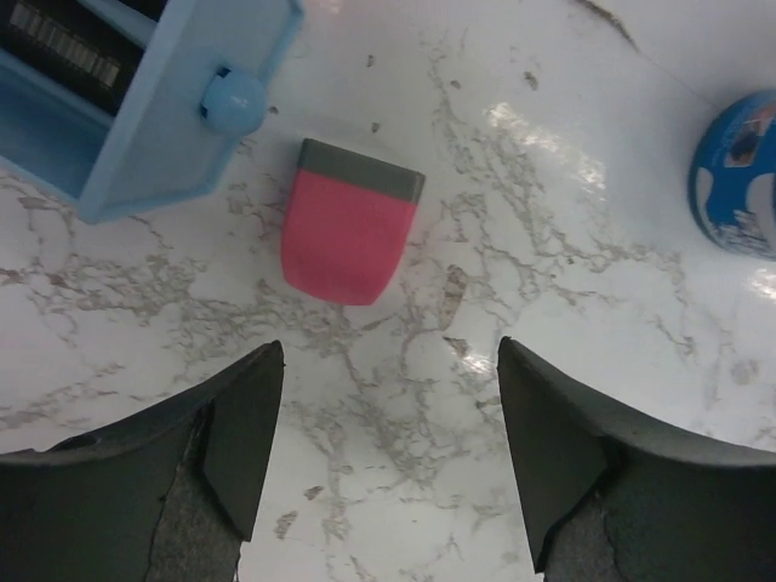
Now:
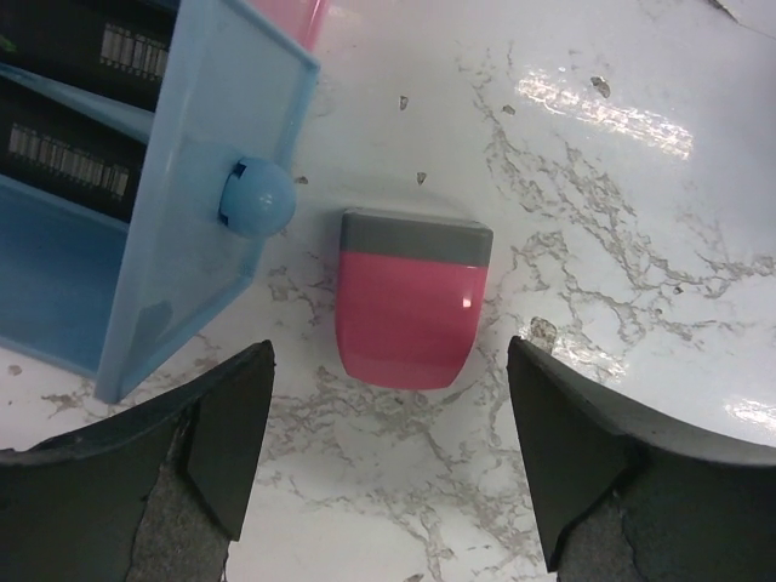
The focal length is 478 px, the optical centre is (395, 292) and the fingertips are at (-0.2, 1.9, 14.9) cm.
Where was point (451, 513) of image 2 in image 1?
[356, 432]
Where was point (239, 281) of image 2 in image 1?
[202, 186]
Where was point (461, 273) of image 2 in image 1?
[394, 206]
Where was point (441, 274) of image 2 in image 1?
[378, 204]
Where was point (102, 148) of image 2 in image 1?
[99, 40]
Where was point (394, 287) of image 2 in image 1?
[337, 208]
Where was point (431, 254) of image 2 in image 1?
[372, 184]
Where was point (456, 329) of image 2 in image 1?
[383, 255]
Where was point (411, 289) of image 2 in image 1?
[351, 212]
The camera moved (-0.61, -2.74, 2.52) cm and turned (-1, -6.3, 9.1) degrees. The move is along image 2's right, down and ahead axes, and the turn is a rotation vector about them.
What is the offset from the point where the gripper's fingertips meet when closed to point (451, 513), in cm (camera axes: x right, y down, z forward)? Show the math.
Match in image 1: (356, 432)
Lens distortion: small
Corrected for the turn = (356, 432) rotated by (1, 6.3, -9.1) degrees = (430, 423)
Parallax in y = 423 − 513 = -90 px
Pixels from centre = 423 − 292 = 131 px
Depth = (focal length × move down − pixels from centre × move ahead) ÷ parallax = (478 × (-2.74) − 131 × 2.52) ÷ (-90) = (-1309.72 − 330.12) ÷ (-90) = -1639.84 ÷ (-90) = 18.2 cm
Right of the camera = (x − centre x) × depth ÷ focal length = (451 − 395) × 18.2 ÷ 478 = 2.1 cm
Down from the camera = (y − centre y) × depth ÷ focal length = (513 − 292) × 18.2 ÷ 478 = 8.4 cm
Offset = (right, down, depth) − fingertips = (2.1, 8.4, 18.2) − (-0.2, 1.9, 14.9) = (2.3, 6.5, 3.3) cm
Between the fingers? no
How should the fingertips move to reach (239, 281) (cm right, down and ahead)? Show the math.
Match in image 1: (202, 186)
Lens distortion: small
Corrected for the turn = (202, 186) rotated by (1, 6.3, -9.1) degrees = (246, 208)
Parallax in y = 208 − 281 = -73 px
Pixels from centre = 208 − 292 = -84 px
Depth = (focal length × move down − pixels from centre × move ahead) ÷ parallax = (478 × (-2.74) − (-84) × 2.52) ÷ (-73) = (-1309.72 − (-211.68)) ÷ (-73) = -1098.04 ÷ (-73) = 15.0 cm
Right of the camera = (x − centre x) × depth ÷ focal length = (239 − 395) × 15.0 ÷ 478 = -4.9 cm
Down from the camera = (y − centre y) × depth ÷ focal length = (281 − 292) × 15.0 ÷ 478 = -0.3 cm
Offset = (right, down, depth) − fingertips = (-4.9, -0.3, 15.0) − (-0.2, 1.9, 14.9) = (-4.7, -2.2, 0.1) cm
Between the fingers? no
